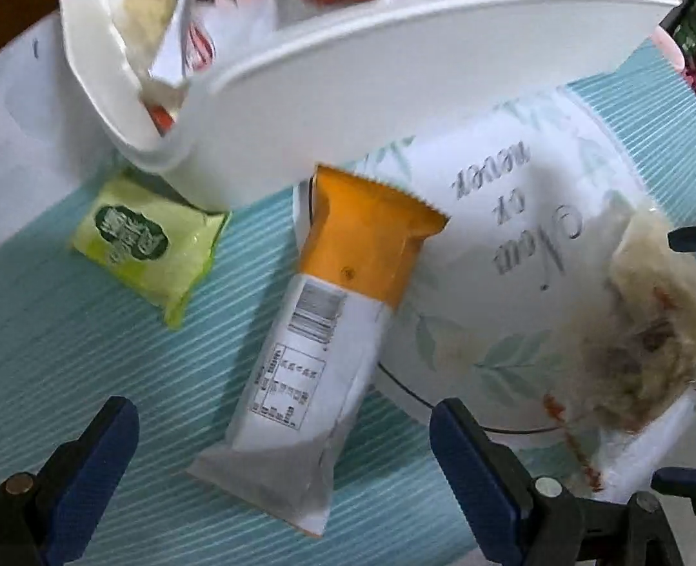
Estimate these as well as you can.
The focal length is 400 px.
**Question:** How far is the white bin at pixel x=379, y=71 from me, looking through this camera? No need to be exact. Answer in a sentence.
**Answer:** Looking through the camera, the white bin at pixel x=379, y=71 is about 11 centimetres away.

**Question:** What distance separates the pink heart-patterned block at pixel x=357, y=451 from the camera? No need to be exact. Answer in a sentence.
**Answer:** I can't tell, because I don't see any pink heart-patterned block.

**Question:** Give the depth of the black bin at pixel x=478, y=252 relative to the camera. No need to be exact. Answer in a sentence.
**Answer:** I can't find the black bin in this picture.

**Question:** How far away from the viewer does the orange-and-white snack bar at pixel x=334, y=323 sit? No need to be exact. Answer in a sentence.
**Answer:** The depth of the orange-and-white snack bar at pixel x=334, y=323 is 13 centimetres.

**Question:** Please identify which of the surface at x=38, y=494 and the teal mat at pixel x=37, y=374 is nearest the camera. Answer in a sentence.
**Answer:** Of the surface at x=38, y=494 and the teal mat at pixel x=37, y=374, nearest the camera position is the surface at x=38, y=494.

